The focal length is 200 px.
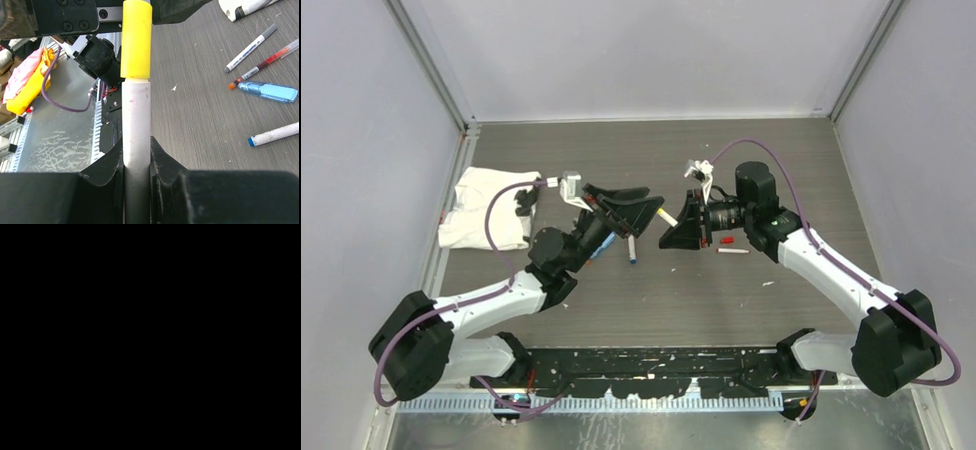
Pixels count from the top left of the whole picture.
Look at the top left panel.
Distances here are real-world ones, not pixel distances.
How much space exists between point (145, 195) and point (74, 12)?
0.114 m

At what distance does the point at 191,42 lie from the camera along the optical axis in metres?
0.493

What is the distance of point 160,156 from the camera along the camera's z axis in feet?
0.326

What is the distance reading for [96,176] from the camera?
0.073 metres

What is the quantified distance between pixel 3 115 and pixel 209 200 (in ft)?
10.252

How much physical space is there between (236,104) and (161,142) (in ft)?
0.523

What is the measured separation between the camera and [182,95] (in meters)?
0.437

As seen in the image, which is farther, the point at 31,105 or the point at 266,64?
the point at 31,105

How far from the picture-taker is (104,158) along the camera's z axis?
0.095m

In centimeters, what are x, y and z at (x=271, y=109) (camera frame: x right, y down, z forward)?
(19.7, -0.4, 33.4)

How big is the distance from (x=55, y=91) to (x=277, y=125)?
2.280 feet

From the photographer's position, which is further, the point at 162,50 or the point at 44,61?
the point at 44,61

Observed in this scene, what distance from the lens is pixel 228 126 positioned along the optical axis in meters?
0.357

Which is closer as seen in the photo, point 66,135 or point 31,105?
point 66,135

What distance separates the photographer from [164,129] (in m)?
0.423

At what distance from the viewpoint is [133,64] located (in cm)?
8.2

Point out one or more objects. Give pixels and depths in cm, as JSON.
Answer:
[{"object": "white pen", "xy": [136, 117], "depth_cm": 8.4}, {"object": "yellow cap", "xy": [136, 39], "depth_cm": 8.0}, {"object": "blue-ended pen", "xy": [293, 128], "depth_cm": 29.6}]

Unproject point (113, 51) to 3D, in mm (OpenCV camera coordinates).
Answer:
(-88, -146, 490)
